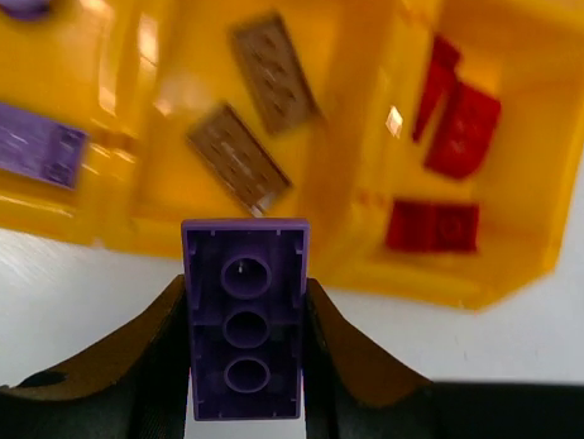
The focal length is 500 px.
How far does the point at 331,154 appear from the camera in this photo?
0.28m

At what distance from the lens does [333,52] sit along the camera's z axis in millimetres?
301

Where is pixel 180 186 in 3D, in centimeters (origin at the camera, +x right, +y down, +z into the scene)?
(-6.6, -1.9, 28.7)

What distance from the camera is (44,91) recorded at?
0.26m

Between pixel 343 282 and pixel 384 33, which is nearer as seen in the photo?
pixel 384 33

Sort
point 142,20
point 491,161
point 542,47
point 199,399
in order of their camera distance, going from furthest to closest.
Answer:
1. point 491,161
2. point 542,47
3. point 142,20
4. point 199,399

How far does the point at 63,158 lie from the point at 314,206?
0.458 ft

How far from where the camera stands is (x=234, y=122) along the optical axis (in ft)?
0.94

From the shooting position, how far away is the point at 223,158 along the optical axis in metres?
0.29

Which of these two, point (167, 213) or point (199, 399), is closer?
point (199, 399)

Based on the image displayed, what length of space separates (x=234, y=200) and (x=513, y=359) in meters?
0.25

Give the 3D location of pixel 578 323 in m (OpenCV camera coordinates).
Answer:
(0.226, 0.082, 0.397)

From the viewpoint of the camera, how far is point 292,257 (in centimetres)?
12.4

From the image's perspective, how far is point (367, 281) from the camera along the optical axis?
0.951 feet

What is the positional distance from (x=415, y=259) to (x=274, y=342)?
0.19 meters

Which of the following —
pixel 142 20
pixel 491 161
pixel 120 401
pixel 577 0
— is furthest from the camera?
pixel 491 161

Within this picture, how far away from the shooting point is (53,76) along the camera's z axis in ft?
0.86

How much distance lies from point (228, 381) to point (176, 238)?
0.13 meters

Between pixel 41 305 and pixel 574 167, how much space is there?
12.47 inches

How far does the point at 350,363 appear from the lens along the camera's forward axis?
0.279ft

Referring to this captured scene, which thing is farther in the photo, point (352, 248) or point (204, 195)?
point (204, 195)

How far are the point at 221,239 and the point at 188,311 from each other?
0.067 feet

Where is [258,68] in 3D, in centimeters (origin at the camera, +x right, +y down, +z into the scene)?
(-1.9, -8.6, 28.5)
